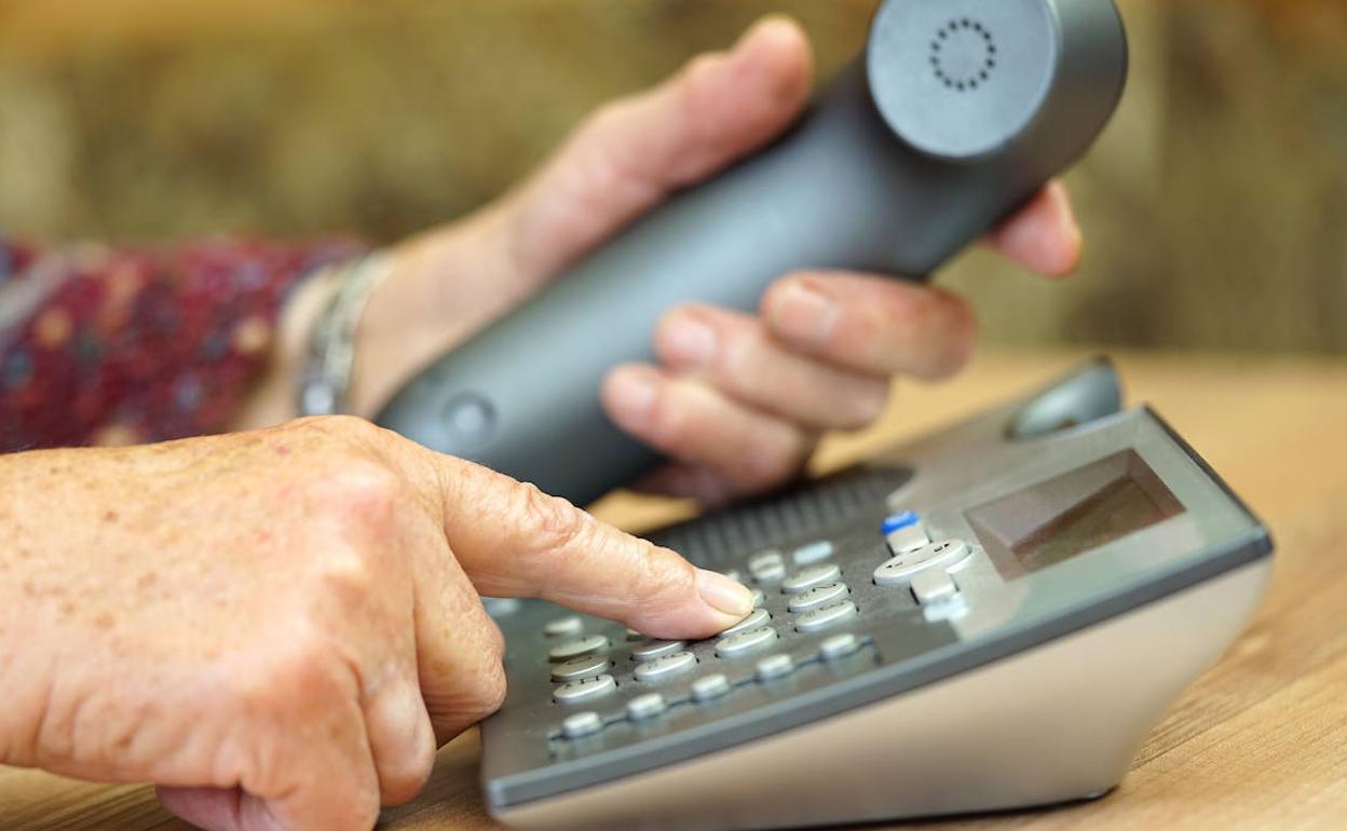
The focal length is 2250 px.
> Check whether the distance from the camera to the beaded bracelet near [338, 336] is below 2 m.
yes
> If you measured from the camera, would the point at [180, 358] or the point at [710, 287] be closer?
The point at [710, 287] is the nearer one.
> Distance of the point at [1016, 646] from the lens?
About 0.417 m from the camera.
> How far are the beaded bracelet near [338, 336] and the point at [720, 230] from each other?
It comes to 0.220 m.
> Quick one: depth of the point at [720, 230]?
The depth is 0.648 m.
